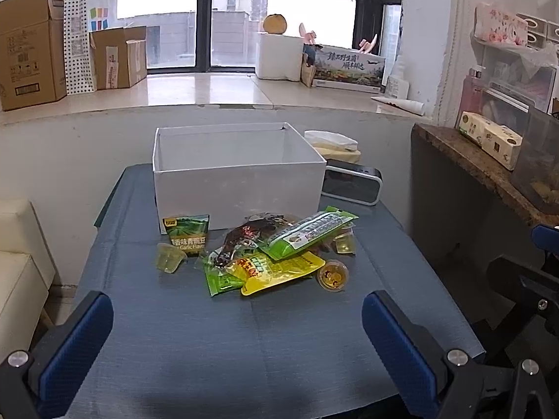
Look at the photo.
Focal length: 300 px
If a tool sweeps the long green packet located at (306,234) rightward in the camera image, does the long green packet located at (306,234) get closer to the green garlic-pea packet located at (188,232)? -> no
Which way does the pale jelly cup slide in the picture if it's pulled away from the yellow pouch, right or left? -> left
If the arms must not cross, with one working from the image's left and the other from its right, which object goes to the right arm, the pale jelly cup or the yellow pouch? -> the yellow pouch
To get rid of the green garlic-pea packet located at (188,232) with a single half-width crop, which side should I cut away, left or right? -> left
